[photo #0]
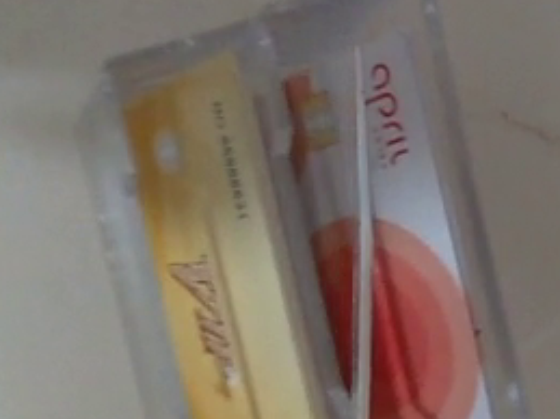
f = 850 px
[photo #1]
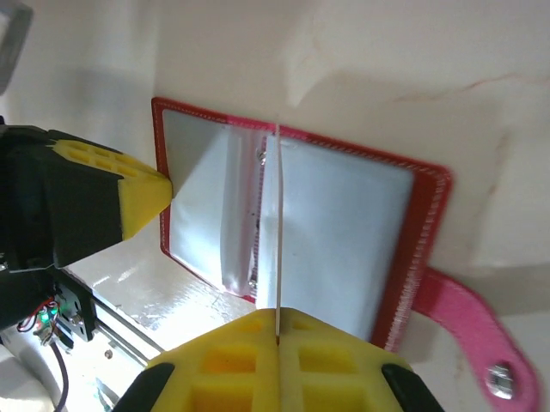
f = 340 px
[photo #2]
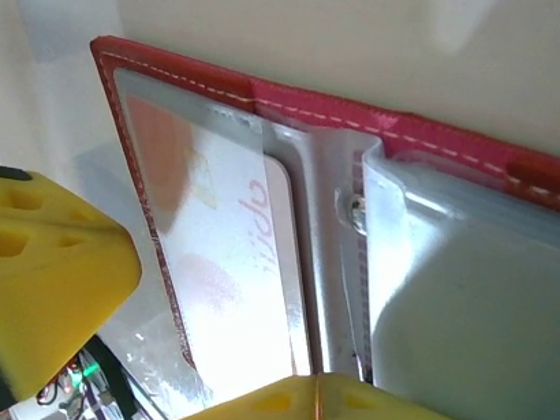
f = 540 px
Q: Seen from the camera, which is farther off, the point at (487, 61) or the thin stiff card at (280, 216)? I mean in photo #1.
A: The thin stiff card at (280, 216)
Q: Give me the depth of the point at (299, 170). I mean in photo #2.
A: 3.1 inches
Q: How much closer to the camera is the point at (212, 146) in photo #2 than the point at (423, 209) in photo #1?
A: 1.2 inches
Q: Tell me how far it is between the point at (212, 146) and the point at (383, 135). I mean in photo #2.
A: 1.5 inches
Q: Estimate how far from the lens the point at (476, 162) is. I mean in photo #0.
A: 8.5 inches
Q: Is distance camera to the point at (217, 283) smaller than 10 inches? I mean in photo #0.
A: Yep
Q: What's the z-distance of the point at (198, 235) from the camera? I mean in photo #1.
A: 7.9 inches
